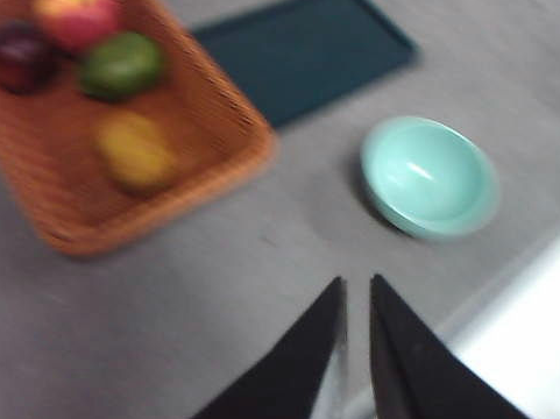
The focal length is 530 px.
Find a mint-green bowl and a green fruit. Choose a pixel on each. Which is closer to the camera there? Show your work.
Mint-green bowl: pixel (432, 182), depth: about 53.7 cm
Green fruit: pixel (123, 65), depth: about 48.8 cm
Comparison: 48.8 < 53.7
Closer: green fruit
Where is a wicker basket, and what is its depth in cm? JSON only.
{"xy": [36, 134], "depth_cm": 48.2}
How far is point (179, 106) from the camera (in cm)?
52.9
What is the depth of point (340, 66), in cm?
61.8
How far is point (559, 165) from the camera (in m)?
0.600
